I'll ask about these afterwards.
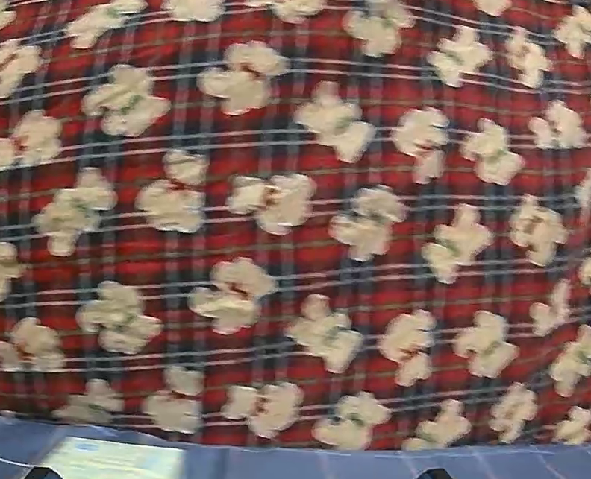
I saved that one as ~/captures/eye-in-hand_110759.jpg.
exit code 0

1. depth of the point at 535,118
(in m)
0.484 meters
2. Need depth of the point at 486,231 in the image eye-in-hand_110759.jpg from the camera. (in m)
0.474 meters
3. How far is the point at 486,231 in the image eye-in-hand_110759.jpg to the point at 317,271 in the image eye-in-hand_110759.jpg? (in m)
0.196 meters
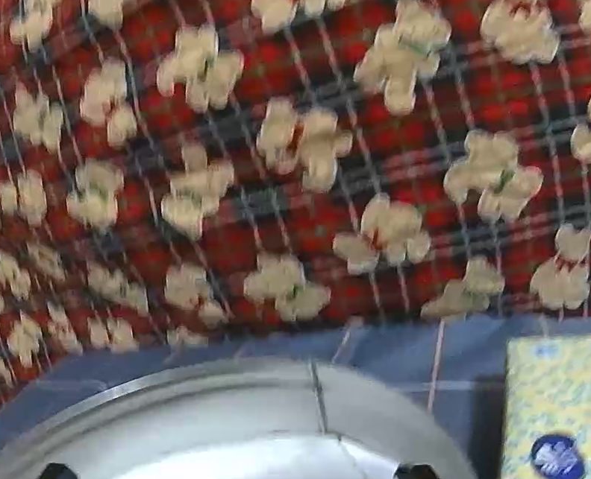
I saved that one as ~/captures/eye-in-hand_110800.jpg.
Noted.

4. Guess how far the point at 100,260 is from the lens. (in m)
0.450 meters
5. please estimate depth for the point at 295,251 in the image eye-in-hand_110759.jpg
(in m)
0.434 meters
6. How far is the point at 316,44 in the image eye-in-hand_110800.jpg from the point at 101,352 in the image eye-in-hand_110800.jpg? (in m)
0.431 meters
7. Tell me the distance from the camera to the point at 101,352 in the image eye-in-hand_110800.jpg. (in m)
0.519 meters
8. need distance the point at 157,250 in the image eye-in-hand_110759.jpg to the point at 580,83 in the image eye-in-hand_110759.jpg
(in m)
0.545 meters
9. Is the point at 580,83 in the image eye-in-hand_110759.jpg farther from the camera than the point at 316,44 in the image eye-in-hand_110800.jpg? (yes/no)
Yes
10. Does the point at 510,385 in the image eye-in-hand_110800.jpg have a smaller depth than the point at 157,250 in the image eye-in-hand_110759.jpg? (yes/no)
Yes
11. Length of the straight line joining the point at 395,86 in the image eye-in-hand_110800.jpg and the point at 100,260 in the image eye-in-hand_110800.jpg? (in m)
0.332 meters
